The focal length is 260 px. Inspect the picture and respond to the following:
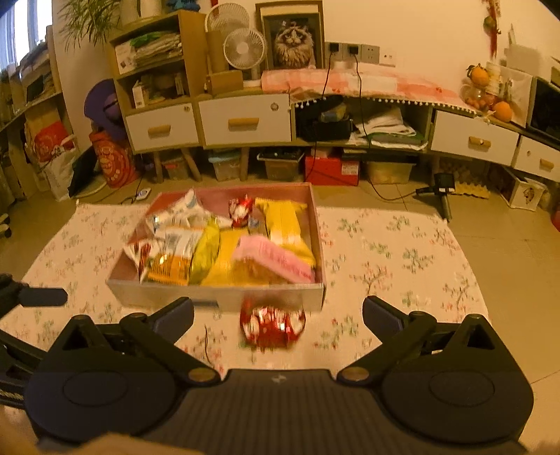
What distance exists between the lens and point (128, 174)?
1.26m

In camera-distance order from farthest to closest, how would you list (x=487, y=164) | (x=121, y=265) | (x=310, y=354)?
(x=487, y=164) > (x=121, y=265) > (x=310, y=354)

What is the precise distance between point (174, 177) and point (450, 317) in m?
1.28

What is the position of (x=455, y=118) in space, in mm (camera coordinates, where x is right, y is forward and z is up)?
(682, 750, 460)

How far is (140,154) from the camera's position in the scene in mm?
1172

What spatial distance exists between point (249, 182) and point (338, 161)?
405 millimetres

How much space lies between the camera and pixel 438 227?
1.191ft

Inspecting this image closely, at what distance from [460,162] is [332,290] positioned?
1174mm

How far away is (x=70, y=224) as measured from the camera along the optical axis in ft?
1.48

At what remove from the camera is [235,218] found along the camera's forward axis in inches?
14.13

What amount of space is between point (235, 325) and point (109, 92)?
133.6 centimetres

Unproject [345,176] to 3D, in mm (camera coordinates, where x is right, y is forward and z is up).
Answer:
(285, 1045, 258)

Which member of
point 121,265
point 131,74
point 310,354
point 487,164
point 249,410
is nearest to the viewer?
point 249,410

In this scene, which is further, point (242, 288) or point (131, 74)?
point (131, 74)

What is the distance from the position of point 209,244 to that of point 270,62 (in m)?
1.05

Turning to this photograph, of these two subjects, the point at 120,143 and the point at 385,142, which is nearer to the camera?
the point at 385,142

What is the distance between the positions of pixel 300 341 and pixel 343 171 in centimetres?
90.8

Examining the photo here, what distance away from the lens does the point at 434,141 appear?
83.7 cm

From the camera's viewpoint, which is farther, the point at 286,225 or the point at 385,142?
the point at 385,142

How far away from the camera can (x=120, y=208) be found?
47.5 centimetres

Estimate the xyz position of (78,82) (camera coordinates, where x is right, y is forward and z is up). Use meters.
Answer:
(-1.287, 1.081, 1.008)

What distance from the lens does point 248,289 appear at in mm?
245

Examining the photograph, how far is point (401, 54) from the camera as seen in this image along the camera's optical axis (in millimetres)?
871
